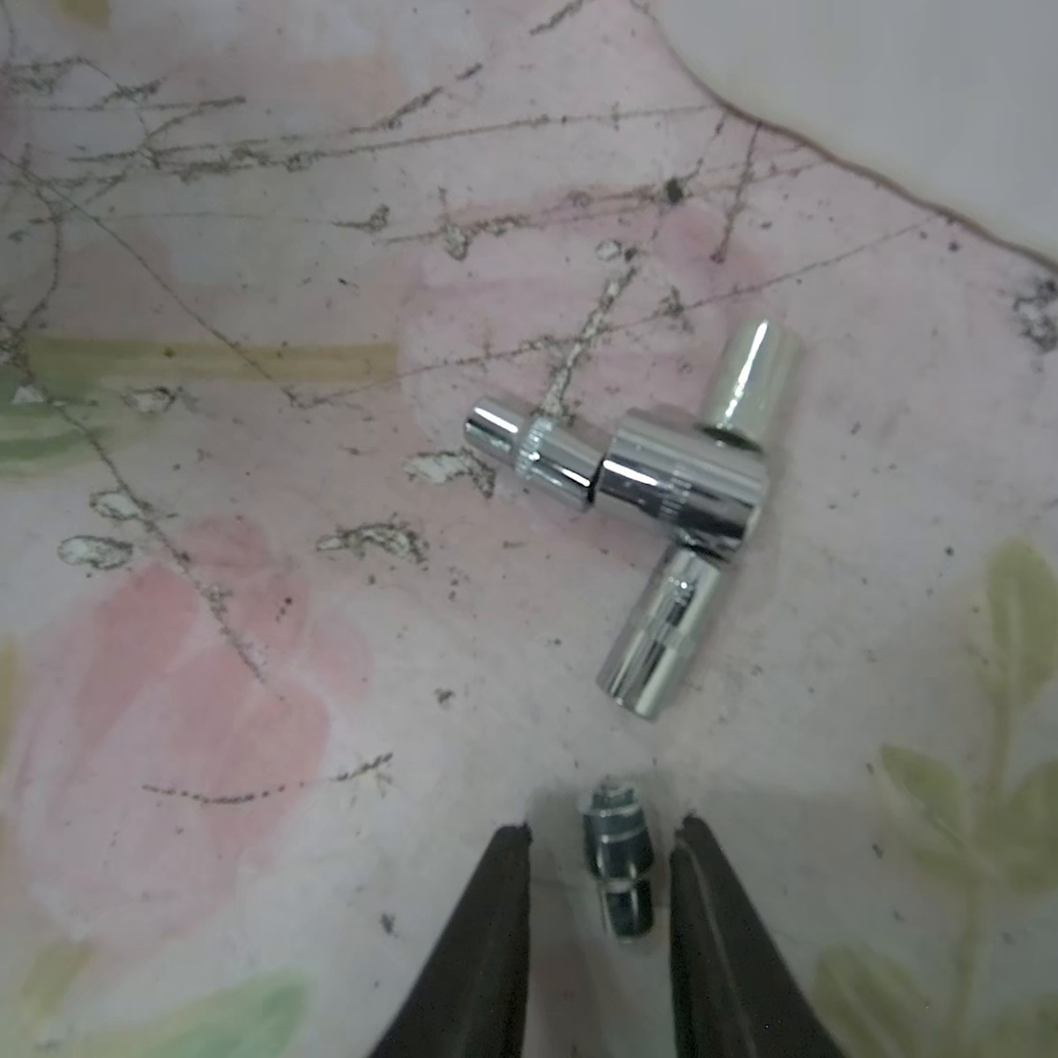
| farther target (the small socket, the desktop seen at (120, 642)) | desktop |
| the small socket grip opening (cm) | 1 |
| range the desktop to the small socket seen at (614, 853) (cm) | 10 |
